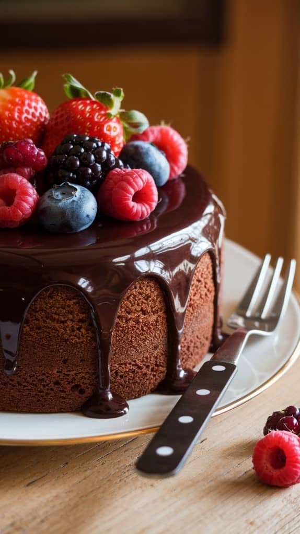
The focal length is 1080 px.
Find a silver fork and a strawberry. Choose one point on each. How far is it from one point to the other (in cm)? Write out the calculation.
Silver fork: pixel (218, 371), depth ≈ 33.7 cm
Strawberry: pixel (92, 117), depth ≈ 36.9 cm
Difference across the image ≈ 9.4 cm
Depth difference = 36.9 - 33.7 = 3.2 cm
Straight-line distance = √(difference across the image² + depth difference²) = √(9.4² + 3.2²) = 9.9 cm
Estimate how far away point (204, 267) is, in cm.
37.0
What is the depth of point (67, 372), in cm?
34.1
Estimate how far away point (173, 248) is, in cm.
34.8
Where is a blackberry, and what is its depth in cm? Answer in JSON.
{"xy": [82, 161], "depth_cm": 35.0}
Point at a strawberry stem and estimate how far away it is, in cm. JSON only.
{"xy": [112, 105], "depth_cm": 37.3}
